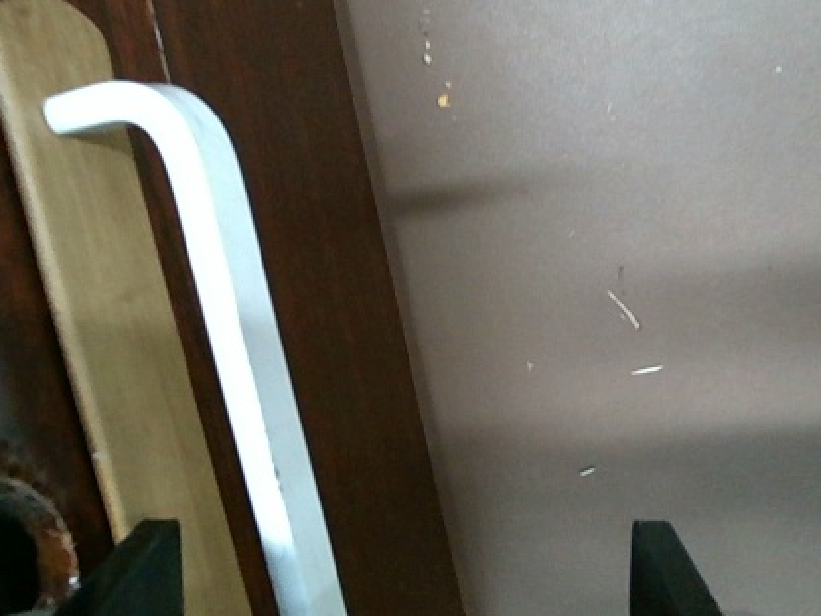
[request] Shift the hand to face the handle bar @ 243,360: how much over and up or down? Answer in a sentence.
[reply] The lateral and vertical move bringing the gripper in line with the handle bar @ 243,360 is 2.9 cm left and 4.3 cm up.
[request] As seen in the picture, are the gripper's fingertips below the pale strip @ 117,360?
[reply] Yes.
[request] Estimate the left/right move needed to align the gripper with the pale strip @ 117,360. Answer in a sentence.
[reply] Compared with the fingertips, the pale strip @ 117,360 sits off to the side by 5.6 cm left.
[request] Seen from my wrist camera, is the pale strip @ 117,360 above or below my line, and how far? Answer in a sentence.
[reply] Viewed through the wrist-mounted camera, the pale strip @ 117,360 is displaced vertically from the gripper's boresight by 4.1 cm up.
